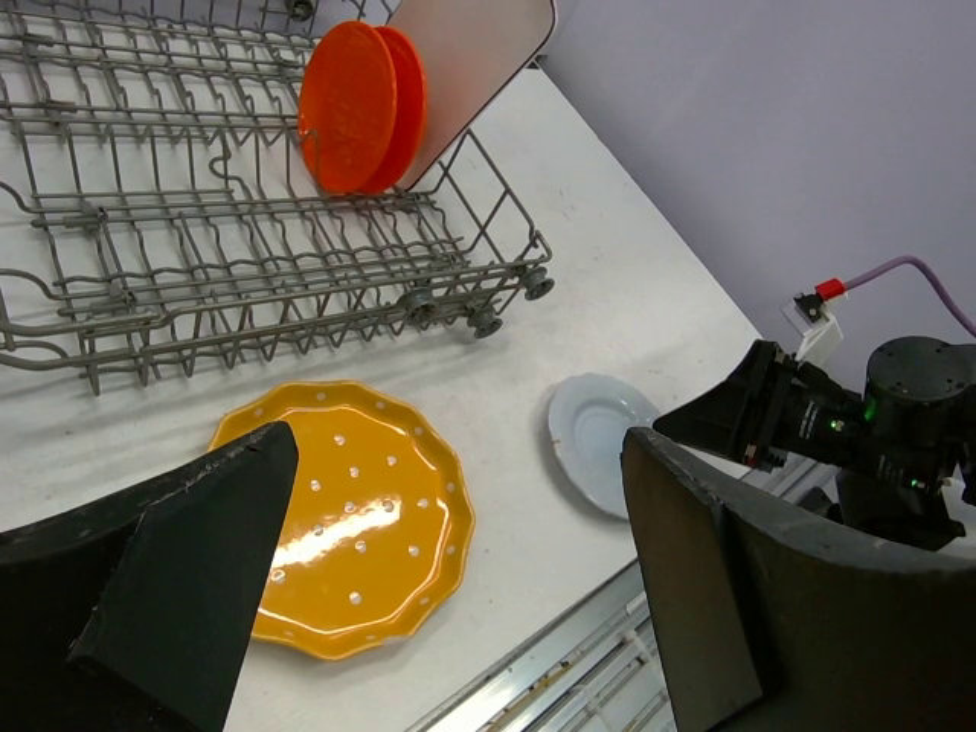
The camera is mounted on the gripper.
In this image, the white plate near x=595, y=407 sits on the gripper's right.
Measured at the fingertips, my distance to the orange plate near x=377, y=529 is two hundred ninety-eight millimetres.
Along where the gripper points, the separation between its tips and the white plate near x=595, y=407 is two hundred sixty millimetres.
